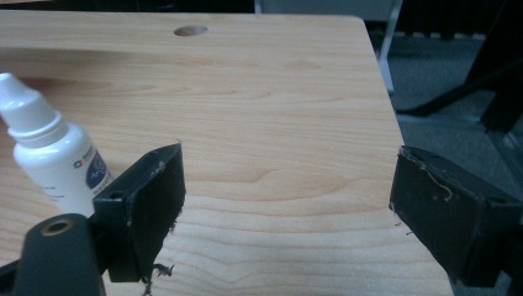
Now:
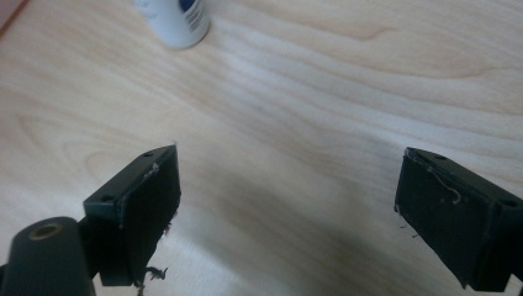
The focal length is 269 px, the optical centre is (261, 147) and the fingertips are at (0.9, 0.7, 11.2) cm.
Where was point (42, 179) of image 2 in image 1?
out of view
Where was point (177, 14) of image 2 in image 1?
[86, 190]
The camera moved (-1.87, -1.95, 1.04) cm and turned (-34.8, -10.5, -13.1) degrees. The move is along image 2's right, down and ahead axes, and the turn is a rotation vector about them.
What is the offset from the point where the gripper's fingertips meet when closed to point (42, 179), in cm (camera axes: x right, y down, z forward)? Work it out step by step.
In image 1: out of view, so can't triangulate
Depth ≈ 13.1 cm
Right of the camera = (x − centre x) × depth ÷ focal length = (42 − 261) × 13.1 ÷ 269 = -10.7 cm
Down from the camera = (y − centre y) × depth ÷ focal length = (179 − 147) × 13.1 ÷ 269 = 1.6 cm
Offset = (right, down, depth) − fingertips = (-10.7, 1.6, 13.1) − (0.9, 0.7, 11.2) = (-11.6, 0.9, 1.9) cm
Is that point where the fingertips would close? no
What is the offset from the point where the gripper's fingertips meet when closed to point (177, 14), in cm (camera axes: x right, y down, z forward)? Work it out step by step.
In image 1: (86, 190)
Lens distortion: small
With the camera's turn undone = (86, 190) rotated by (34.8, 10.5, 13.1) degrees = (146, -17)
Disparity in x = 146 − 177 = -31 px
Pixels from centre = 146 − 261 = -115 px
Depth = (focal length × move right − pixels from centre × move ahead) ÷ disparity = (269 × (-1.87) − (-115) × 1.04) ÷ (-31) = (-503.03 − (-119.6)) ÷ (-31) = -383.43 ÷ (-31) = 12.4 cm
Right of the camera = (x − centre x) × depth ÷ focal length = (177 − 261) × 12.4 ÷ 269 = -3.9 cm
Down from the camera = (y − centre y) × depth ÷ focal length = (14 − 147) × 12.4 ÷ 269 = -6.1 cm
Offset = (right, down, depth) − fingertips = (-3.9, -6.1, 12.4) − (0.9, 0.7, 11.2) = (-4.8, -6.8, 1.2) cm
Is that point where the fingertips would close? no
